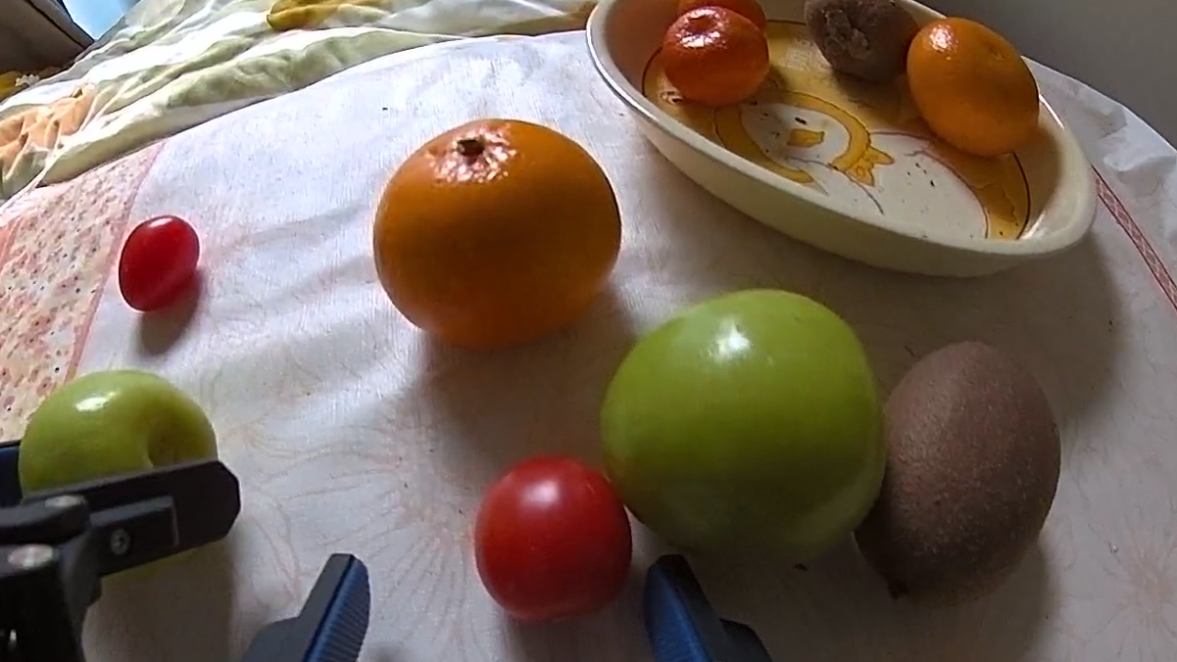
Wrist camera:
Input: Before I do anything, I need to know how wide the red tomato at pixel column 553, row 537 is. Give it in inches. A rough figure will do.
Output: About 1 inch.
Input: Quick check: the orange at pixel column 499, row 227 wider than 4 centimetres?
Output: Yes.
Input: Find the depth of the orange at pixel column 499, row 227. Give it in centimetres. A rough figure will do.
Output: About 12 centimetres.
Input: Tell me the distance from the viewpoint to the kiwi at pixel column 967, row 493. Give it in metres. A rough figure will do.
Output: About 0.09 metres.
